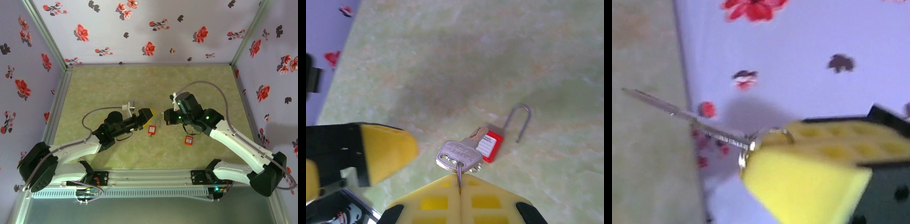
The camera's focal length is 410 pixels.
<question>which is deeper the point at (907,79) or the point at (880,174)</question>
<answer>the point at (907,79)</answer>
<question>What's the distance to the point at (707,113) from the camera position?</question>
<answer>roughly 0.728m</answer>
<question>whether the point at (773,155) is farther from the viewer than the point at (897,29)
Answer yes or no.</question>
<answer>no</answer>
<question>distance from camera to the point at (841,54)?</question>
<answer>roughly 0.684m</answer>
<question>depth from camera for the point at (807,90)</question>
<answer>roughly 0.697m</answer>
